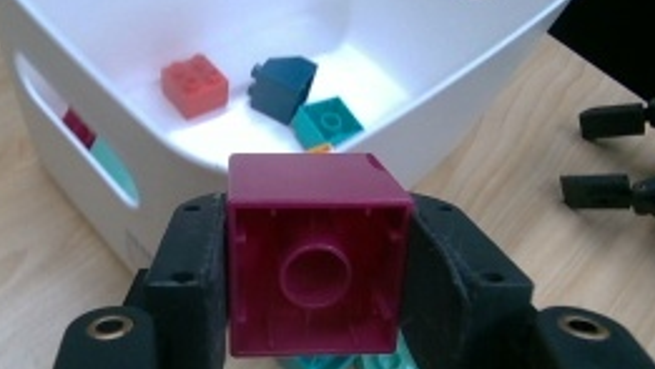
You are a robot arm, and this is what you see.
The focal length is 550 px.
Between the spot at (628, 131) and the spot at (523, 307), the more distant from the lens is the spot at (628, 131).
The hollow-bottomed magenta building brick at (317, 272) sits 0.10 m from the camera.
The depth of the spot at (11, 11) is 0.18 m.
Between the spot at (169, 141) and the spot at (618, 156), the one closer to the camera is the spot at (169, 141).
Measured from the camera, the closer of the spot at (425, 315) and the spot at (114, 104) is the spot at (425, 315).
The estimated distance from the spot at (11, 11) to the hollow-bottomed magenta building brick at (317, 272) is 0.16 m.
